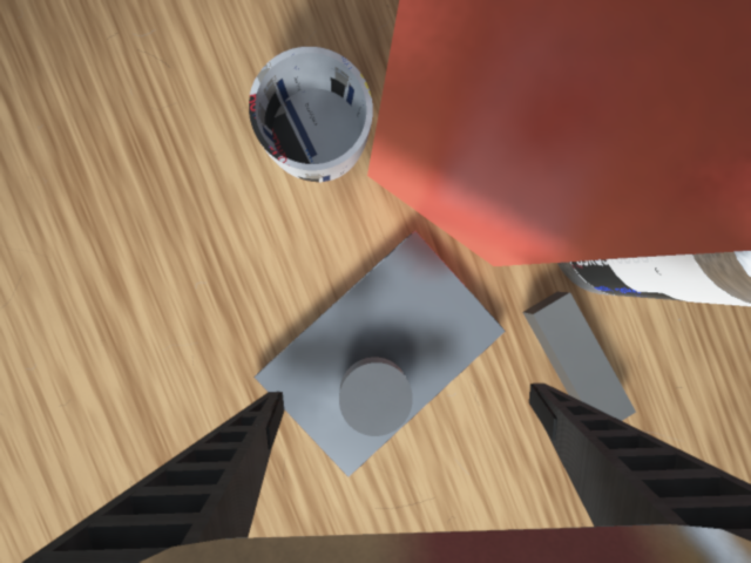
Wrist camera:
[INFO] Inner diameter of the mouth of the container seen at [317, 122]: 51 mm
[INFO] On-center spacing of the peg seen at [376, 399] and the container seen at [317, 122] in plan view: 143 mm
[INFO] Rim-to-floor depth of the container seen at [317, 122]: 34 mm
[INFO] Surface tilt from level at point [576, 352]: 0°
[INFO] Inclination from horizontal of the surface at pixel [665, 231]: 90°
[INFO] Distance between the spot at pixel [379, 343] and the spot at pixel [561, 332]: 98 mm
